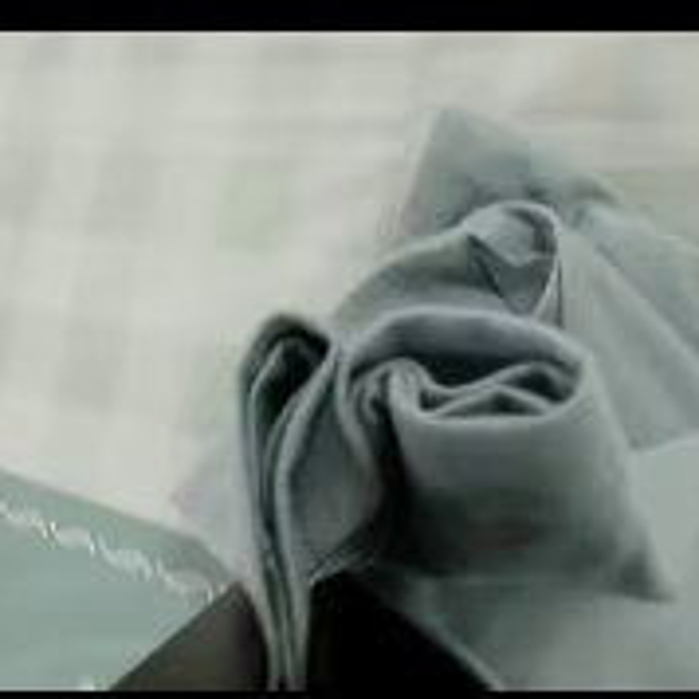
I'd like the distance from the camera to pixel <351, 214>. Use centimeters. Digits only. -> 34.3
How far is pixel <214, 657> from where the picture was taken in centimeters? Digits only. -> 13.7
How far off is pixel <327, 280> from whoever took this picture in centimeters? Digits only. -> 34.3
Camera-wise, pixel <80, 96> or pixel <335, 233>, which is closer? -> pixel <335, 233>
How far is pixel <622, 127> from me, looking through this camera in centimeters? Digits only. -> 29.3
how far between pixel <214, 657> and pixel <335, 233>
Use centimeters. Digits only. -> 22.8
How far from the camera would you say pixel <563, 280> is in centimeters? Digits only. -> 27.7
